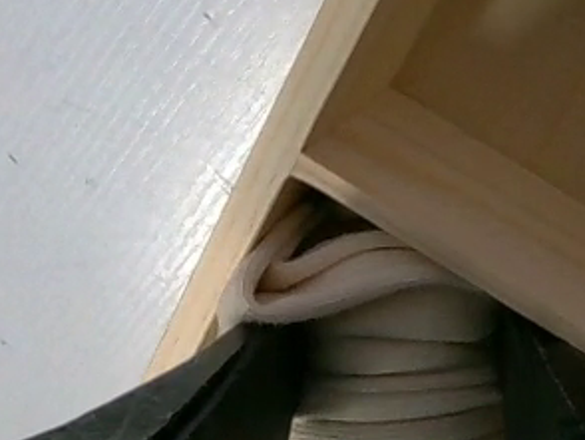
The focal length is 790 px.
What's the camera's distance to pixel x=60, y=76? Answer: It's 19.8 centimetres away.
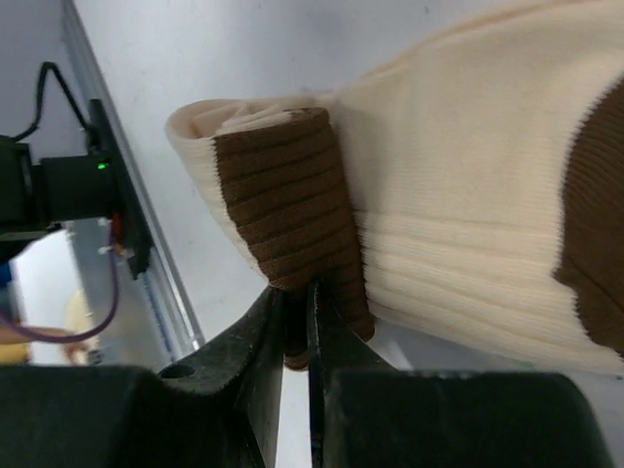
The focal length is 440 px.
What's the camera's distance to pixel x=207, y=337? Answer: It's 30.5 centimetres away.
